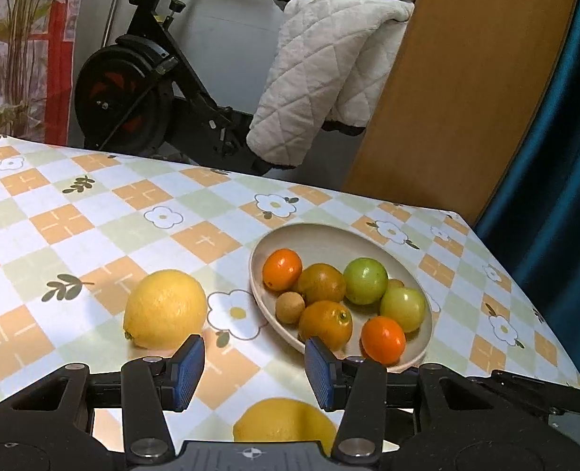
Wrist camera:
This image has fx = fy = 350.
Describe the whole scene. A table with a checked, flowery covering holds a round dish of small orange, green and brown fruit-like items, with two larger yellow-orange round items lying outside it. Black gripper fingers reach in from the bottom of the view. Behind the table are a quilted white item draped over a dark frame, a brown panel and a curtain.
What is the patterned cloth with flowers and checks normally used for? Covering and protecting a table
camera distance: point (8,435) less than point (272,418)? Yes.
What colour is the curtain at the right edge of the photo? Dark blue
Tell me how far into the scene point (261,284) sits, measured from the camera. Measure in centimeters. 32.7
